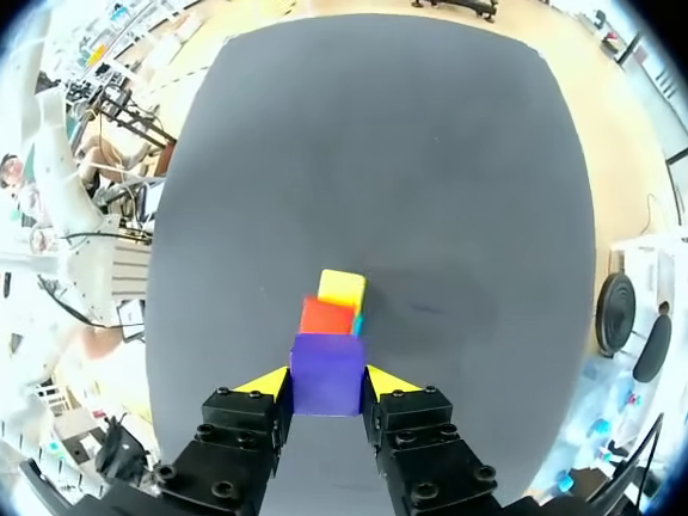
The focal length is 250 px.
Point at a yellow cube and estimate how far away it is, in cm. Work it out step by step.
Location: (341, 287)
Opposite edges: (319, 286), (362, 294)
Size in the image = √((362 − 319)² + (294 − 286)²) = 44 px
Actual size ≈ 3.3 cm
Distance = focal length × actual size ÷ size in the image = 250 × 3.3 ÷ 44 = 18.8 cm
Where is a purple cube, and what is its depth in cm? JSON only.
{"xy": [326, 363], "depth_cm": 9.0}
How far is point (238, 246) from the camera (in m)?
0.301
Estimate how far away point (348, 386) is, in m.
0.091
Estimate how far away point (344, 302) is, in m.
0.184
